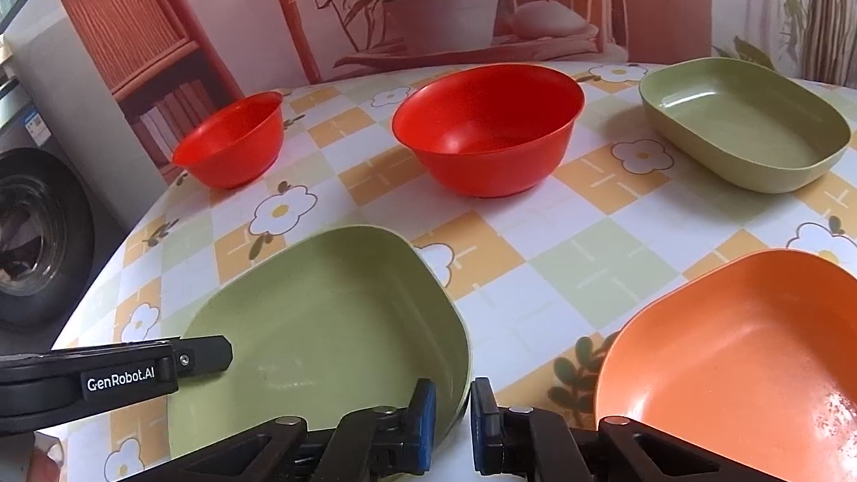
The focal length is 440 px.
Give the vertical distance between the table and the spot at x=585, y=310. Relative to the table, the height of the spot at x=585, y=310 is 0.0 cm.
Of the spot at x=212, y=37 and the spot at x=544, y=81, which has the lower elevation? The one that's lower is the spot at x=544, y=81.
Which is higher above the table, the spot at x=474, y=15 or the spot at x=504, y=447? The one that's higher is the spot at x=504, y=447.
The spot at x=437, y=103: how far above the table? Measured up from the table, the spot at x=437, y=103 is at 3.9 cm.
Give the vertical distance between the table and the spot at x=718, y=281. Relative to the table, the height of the spot at x=718, y=281 is 2.9 cm.
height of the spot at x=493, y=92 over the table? Relative to the table, the height of the spot at x=493, y=92 is 3.5 cm.
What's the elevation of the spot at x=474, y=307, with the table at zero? Relative to the table, the height of the spot at x=474, y=307 is 0.0 cm.
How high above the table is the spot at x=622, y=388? The spot at x=622, y=388 is 2.0 cm above the table.
